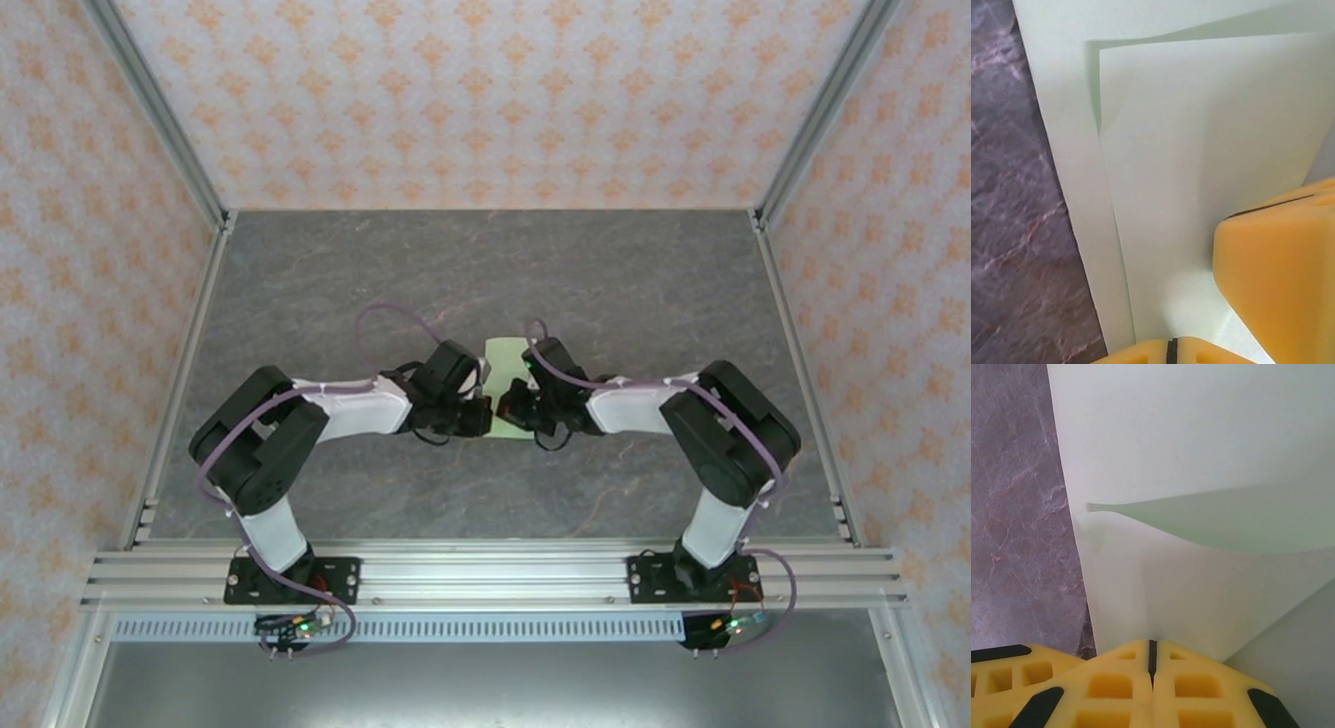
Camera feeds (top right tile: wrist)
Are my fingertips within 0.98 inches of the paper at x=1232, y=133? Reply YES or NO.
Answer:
NO
